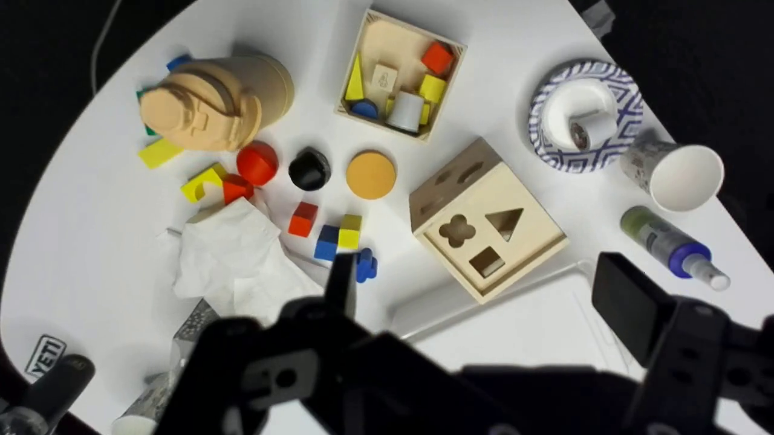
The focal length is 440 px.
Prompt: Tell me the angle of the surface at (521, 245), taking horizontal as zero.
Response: 1°

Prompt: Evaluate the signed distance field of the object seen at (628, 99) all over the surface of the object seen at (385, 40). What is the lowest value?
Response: 111 mm

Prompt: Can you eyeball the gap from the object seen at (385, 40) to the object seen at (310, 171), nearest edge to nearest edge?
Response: 66 mm

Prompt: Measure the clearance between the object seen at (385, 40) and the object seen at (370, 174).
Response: 36 mm

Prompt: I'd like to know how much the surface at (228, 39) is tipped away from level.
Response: 0°

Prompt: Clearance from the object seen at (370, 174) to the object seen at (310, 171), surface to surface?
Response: 24 mm

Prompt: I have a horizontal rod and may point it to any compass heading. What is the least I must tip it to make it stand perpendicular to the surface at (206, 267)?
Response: 75°

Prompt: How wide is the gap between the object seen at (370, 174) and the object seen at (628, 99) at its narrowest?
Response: 194 mm

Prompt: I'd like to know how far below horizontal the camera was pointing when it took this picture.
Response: 69°

